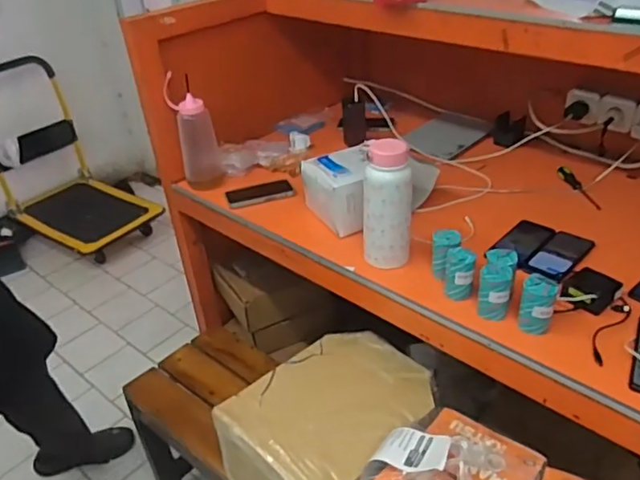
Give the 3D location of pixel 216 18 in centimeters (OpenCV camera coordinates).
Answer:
(-24.5, -52.4, 136.0)

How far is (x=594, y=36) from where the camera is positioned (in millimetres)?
984

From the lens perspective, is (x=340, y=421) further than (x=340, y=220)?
No

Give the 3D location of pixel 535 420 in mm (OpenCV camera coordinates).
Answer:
(478, 400, 1278)

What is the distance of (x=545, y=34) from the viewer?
1.034m

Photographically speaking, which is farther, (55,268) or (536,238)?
(55,268)

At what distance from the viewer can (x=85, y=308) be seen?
2.284 m

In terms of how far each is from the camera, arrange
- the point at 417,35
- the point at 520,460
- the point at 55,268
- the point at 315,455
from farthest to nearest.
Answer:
the point at 55,268, the point at 417,35, the point at 315,455, the point at 520,460

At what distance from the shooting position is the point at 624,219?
1.209m

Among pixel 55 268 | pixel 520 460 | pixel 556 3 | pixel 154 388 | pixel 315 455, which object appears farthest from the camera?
pixel 55 268

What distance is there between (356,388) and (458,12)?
74.8 centimetres

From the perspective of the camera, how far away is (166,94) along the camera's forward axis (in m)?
1.351

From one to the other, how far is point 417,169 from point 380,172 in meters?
0.287

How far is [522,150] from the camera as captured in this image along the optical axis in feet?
4.552

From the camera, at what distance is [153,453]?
155.2cm

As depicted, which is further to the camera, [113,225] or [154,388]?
[113,225]

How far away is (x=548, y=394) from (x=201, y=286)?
1015mm

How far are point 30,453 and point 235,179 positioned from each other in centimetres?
106.9

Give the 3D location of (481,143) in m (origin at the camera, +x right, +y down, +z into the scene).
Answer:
(0.425, -0.255, 1.516)

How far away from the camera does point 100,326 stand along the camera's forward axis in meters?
2.205

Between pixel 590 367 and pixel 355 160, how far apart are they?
23.89 inches

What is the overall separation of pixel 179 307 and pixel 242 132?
0.896m

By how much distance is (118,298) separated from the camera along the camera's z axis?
2.349 meters
